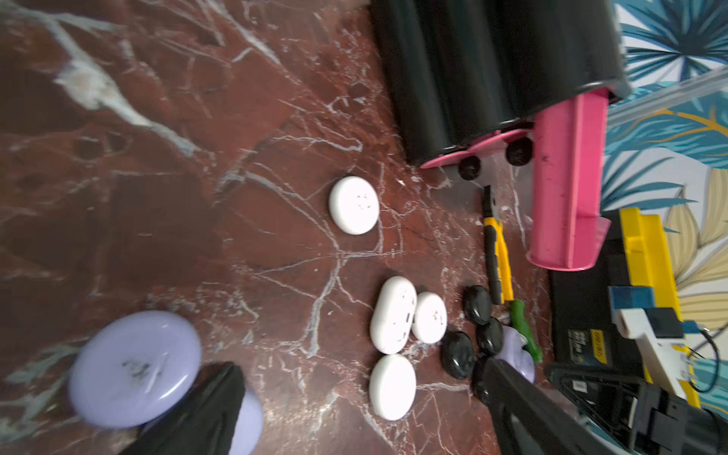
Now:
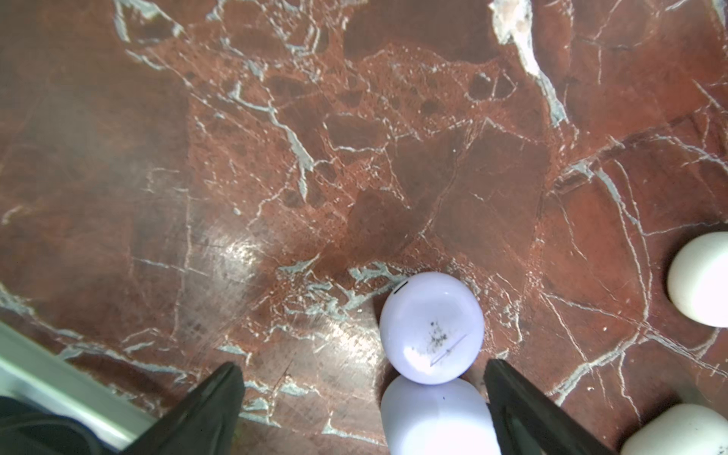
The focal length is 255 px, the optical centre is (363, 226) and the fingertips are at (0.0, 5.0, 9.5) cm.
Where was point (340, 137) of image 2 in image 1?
out of view
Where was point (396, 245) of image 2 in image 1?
[66, 320]
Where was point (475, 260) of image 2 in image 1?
[174, 284]
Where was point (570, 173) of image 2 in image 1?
[224, 183]
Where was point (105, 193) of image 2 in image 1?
out of view
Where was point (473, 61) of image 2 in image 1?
[65, 129]
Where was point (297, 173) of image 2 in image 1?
out of view
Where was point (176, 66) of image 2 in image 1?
out of view
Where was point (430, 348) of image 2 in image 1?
[135, 384]
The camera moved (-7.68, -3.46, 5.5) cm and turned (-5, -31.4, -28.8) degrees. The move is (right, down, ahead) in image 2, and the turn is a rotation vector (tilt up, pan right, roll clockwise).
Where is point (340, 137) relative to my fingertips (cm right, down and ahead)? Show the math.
In image 1: out of view, so can't triangulate
Estimated depth: about 11.7 cm
Right of the camera: about -1.0 cm
Down from the camera: about -3.8 cm
From the fingertips = (right, down, depth) - fingertips = (-1.0, -3.8, 11.7) - (0.0, 5.0, 9.5) = (-1.0, -8.8, 2.2) cm
Between the fingers? no
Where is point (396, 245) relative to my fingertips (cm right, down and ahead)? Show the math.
In image 1: (66, 320)
Lens distortion: small
With the camera's turn undone = (66, 320) rotated by (5, 31.4, 28.8) degrees = (278, 194)
Disparity in x = 278 - 396 = -118 px
Pixels from centre = 278 - 363 = -85 px
Depth = (focal length * move right - pixels from centre * move ahead) / disparity = (255 * (-7.68) - (-85) * 5.5) / (-118) = (-1958.4 - (-467.5)) / (-118) = -1490.9 / (-118) = 12.6 cm
Right of the camera = (x - centre x) * depth / focal length = (396 - 363) * 12.6 / 255 = 1.6 cm
Down from the camera = (y - centre y) * depth / focal length = (245 - 226) * 12.6 / 255 = 0.9 cm
From the fingertips = (right, down, depth) - fingertips = (1.6, 0.9, 12.6) - (0.0, 5.0, 9.5) = (1.6, -4.1, 3.1) cm
Between the fingers? no
